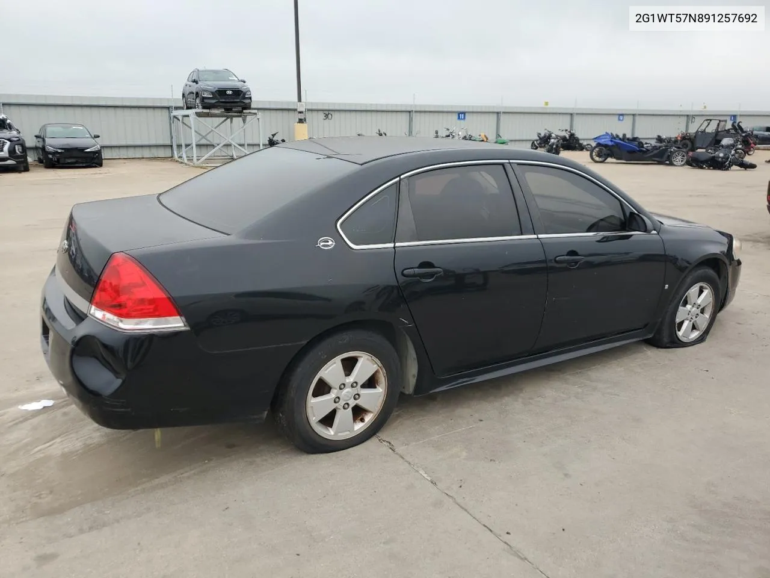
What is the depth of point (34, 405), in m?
3.62
